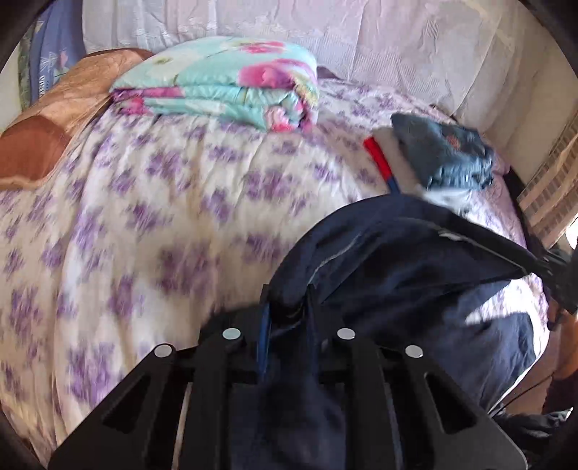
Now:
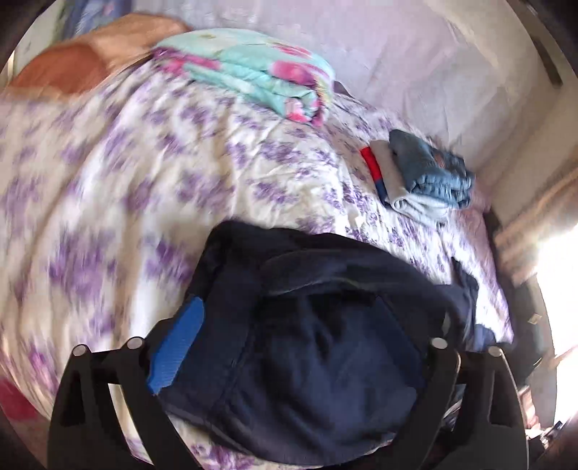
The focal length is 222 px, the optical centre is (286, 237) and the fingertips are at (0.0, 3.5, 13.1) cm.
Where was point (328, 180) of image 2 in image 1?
[331, 203]
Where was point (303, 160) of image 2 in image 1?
[297, 186]
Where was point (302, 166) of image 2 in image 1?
[297, 196]
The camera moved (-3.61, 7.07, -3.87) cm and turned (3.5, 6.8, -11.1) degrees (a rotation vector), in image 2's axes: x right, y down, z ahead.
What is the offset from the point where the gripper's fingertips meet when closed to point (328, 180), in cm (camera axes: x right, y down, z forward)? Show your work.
Match in image 1: (331, 203)
Lens distortion: small
With the camera's turn undone = (331, 203) rotated by (-3.5, -6.8, 11.1) degrees = (308, 224)
Parallax in y = 224 - 180 = 44 px
Pixels from centre = 224 - 237 = -13 px
Depth = (focal length · move down - pixels from centre · move ahead) / parallax = (222 · 7.07 - (-13) · (-3.87)) / 44 = (1569.54 - 50.31) / 44 = 1519.23 / 44 = 34.5 cm
Right of the camera ≈ 6.8 cm
Down from the camera ≈ -9.1 cm
From the fingertips = (right, down, depth) - fingertips = (6.8, -9.1, 34.5) - (0.0, 3.5, 13.1) = (6.8, -12.6, 21.4) cm
Would closing now pinch that exact spot? no
